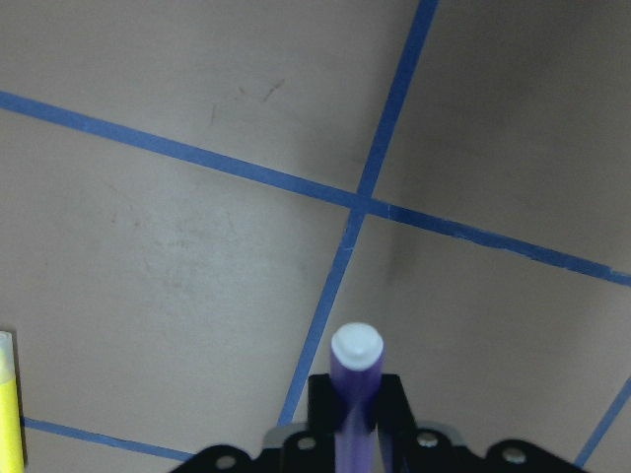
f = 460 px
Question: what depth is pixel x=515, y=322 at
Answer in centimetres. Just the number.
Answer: 32.1

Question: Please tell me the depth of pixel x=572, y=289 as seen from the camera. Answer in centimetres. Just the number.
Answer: 31.2

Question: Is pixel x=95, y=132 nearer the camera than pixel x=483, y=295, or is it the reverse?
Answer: pixel x=95, y=132

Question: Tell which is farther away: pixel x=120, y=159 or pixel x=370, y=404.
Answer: pixel x=120, y=159

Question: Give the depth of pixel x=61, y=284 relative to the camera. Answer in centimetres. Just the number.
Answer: 30.6

